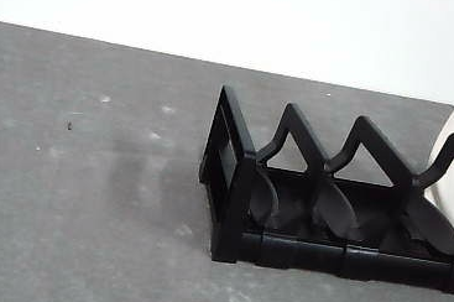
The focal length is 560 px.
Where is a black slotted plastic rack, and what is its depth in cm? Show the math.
Pixel: (309, 219)
Edge pixels: (367, 278), (386, 139)
Span in pixels = √((386 − 367)² + (278 − 139)²) = 140 px
Physical span ≈ 10.1 cm
Depth = focal length × physical span ÷ span in pixels = 560 × 10.1 ÷ 140 = 40.4 cm
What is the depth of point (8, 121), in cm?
47.0
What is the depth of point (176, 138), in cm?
51.2
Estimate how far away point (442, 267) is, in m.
0.380
